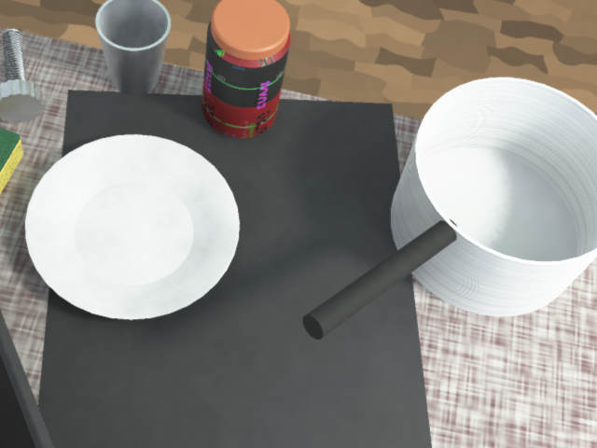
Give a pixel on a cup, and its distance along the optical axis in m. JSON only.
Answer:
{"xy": [133, 33], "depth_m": 0.956}

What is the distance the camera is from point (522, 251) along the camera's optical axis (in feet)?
3.04

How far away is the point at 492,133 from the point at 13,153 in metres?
0.48

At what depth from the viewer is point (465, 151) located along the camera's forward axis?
0.98 m

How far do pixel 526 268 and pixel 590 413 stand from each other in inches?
6.45

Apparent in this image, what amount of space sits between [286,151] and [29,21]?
1.28 meters

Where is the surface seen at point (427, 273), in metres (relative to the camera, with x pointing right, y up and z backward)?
(0.121, -0.046, -0.876)

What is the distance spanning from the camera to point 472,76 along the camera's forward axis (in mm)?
2124

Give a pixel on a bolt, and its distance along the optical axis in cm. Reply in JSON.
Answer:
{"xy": [17, 91], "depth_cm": 88.8}

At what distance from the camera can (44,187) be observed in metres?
0.87

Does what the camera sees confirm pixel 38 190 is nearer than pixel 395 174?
Yes

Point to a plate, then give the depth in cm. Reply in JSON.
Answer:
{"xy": [131, 227], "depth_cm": 88.1}

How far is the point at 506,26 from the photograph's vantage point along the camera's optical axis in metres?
2.21

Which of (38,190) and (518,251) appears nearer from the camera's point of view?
(38,190)

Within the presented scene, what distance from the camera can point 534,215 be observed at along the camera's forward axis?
3.118 feet

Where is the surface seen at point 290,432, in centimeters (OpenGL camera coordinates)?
(-0.7, -18.1, -80.8)

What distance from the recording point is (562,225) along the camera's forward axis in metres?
0.95

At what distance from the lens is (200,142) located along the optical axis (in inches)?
37.17

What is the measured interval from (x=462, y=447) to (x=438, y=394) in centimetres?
5.1
